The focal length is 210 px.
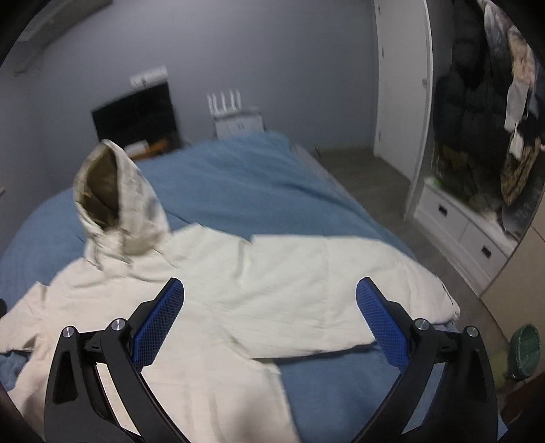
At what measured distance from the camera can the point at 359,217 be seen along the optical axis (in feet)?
1.403

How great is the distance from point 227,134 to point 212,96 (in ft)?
1.198

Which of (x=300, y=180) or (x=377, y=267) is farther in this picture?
(x=300, y=180)

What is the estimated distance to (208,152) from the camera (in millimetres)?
799

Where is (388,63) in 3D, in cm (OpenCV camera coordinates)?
(118.4, -161.2, 141.3)

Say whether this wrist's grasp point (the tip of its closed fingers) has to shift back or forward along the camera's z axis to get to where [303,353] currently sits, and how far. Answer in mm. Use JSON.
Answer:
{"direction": "forward", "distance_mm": 94}

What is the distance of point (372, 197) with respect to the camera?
1.506m

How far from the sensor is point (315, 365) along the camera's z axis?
0.227m

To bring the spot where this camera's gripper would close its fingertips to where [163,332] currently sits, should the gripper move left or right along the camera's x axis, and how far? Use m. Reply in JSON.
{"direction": "left", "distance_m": 0.054}

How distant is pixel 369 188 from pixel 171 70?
1.913 metres

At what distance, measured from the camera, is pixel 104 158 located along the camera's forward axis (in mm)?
382

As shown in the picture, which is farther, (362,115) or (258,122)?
(362,115)

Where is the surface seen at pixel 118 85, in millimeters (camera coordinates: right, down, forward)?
(-1282, -1148, 1111)

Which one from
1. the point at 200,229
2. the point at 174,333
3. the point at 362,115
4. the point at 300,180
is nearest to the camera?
the point at 174,333

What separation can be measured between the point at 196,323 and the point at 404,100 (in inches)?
87.83

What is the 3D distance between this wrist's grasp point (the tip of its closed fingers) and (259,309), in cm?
16.8

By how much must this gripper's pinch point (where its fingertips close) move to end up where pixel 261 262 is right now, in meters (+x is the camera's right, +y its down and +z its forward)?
(-0.018, 0.030, 0.213)

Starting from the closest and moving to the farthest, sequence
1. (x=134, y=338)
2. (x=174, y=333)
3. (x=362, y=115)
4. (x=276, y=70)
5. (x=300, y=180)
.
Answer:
(x=134, y=338) → (x=174, y=333) → (x=300, y=180) → (x=276, y=70) → (x=362, y=115)

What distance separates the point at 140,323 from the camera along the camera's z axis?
0.069 metres

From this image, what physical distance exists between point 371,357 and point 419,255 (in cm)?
111.5

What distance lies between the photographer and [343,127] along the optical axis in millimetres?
1917

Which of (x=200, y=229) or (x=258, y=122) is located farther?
(x=258, y=122)

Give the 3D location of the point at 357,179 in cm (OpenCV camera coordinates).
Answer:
(77.1, -38.8, 173.9)

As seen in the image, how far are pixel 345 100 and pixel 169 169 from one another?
5.967 feet

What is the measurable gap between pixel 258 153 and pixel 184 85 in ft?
4.074

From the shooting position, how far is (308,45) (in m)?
1.346

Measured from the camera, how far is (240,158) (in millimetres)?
685
